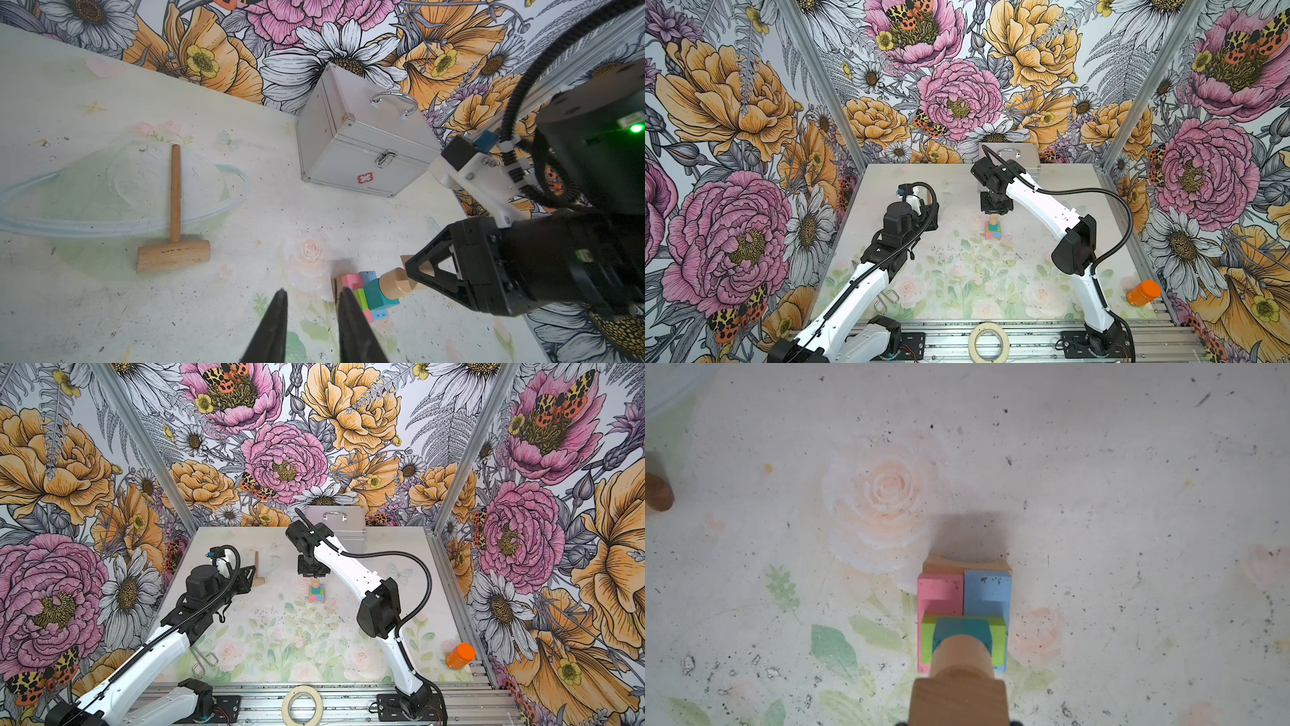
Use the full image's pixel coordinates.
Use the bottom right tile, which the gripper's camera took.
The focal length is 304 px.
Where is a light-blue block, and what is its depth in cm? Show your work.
Pixel: (987, 591)
Edges: (963, 607), (1009, 609)
Apparent size = √((1009 − 963)² + (609 − 607)²) = 46 px
Physical size ≈ 2.8 cm
Depth = focal length × physical size / apparent size = 304 × 2.8 / 46 = 18.5 cm
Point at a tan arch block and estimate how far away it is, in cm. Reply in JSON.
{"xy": [958, 567], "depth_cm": 19.7}
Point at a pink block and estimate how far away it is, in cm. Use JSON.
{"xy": [939, 591], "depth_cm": 18.7}
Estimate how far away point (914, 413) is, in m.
0.21
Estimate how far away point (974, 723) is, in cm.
8.9
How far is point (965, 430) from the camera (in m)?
0.21
